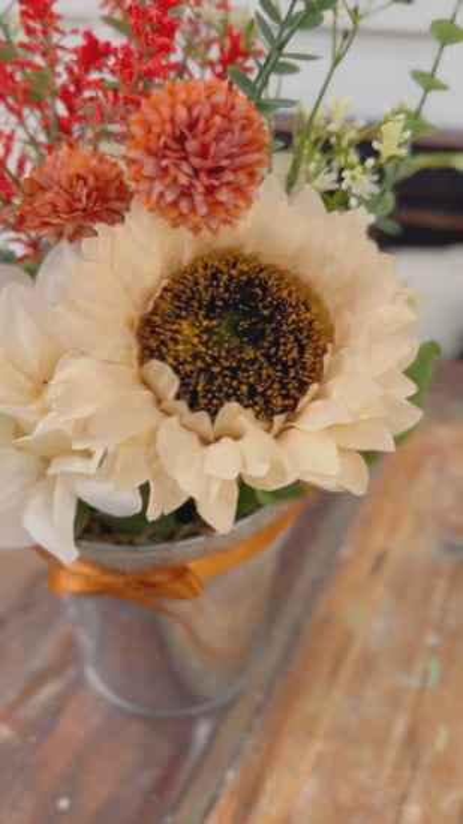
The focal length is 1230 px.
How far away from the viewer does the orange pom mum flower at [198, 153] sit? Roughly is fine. 15 inches
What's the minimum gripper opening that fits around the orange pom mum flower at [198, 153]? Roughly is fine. 2 inches
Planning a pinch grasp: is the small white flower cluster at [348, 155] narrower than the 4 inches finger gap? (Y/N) Y
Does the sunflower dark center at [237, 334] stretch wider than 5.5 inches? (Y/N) N
